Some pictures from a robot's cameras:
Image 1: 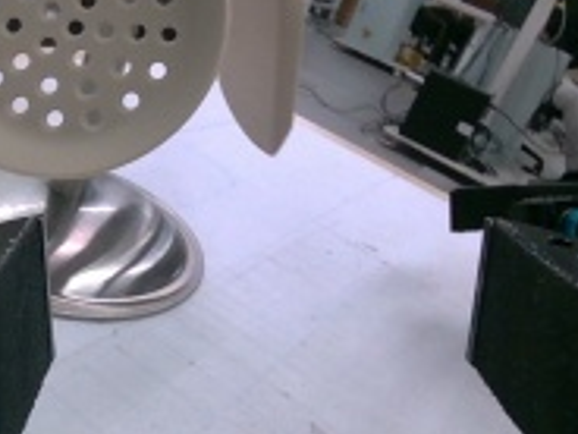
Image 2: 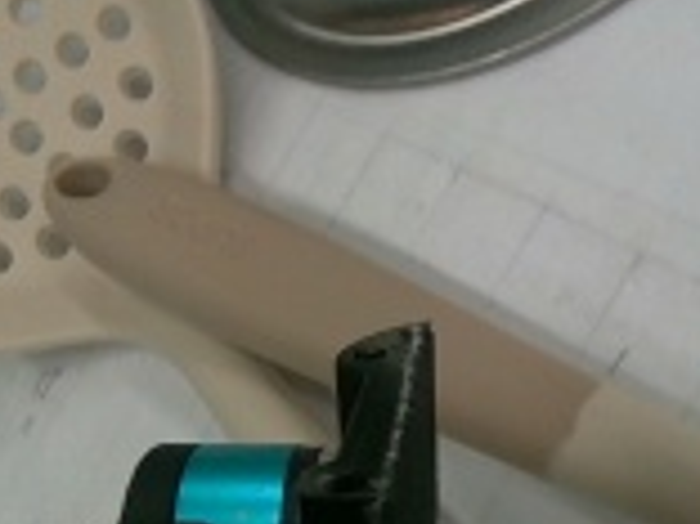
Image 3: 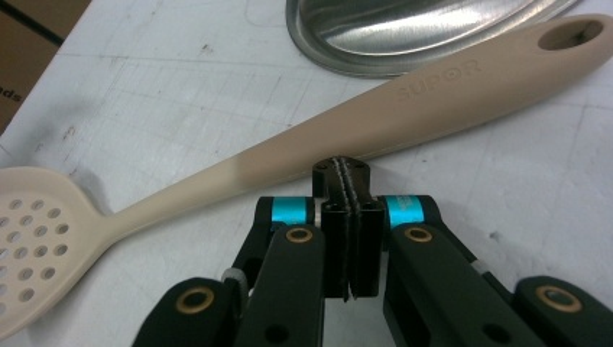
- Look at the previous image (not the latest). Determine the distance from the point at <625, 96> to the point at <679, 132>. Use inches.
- 0.5 inches
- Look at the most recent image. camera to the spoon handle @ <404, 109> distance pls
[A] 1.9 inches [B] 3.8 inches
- [B] 3.8 inches
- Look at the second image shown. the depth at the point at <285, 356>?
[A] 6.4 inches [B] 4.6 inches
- [A] 6.4 inches
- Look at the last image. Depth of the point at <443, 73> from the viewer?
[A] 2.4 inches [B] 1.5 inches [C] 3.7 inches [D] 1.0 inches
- [C] 3.7 inches
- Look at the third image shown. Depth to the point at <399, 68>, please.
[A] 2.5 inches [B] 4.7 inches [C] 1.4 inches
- [B] 4.7 inches
